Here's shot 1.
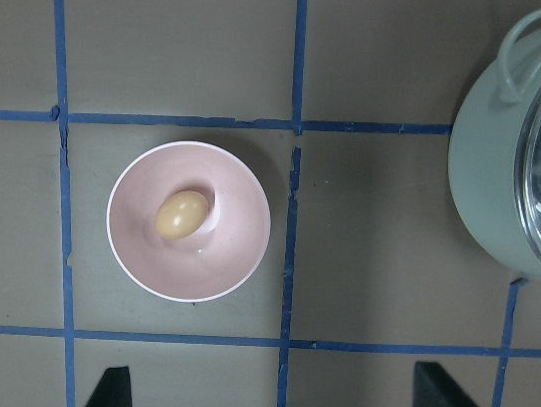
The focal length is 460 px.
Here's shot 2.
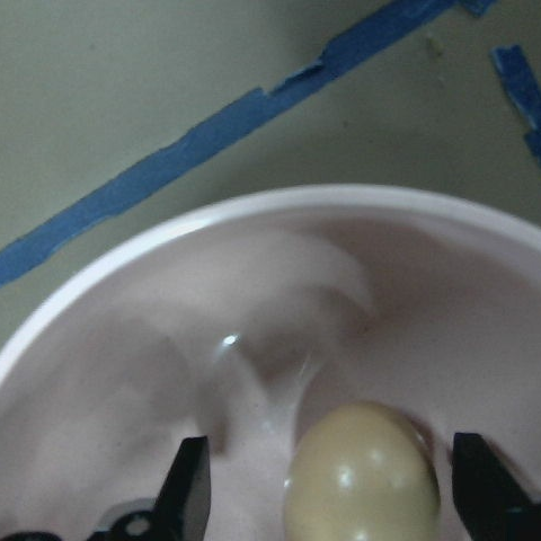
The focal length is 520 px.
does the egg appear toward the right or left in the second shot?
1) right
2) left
1
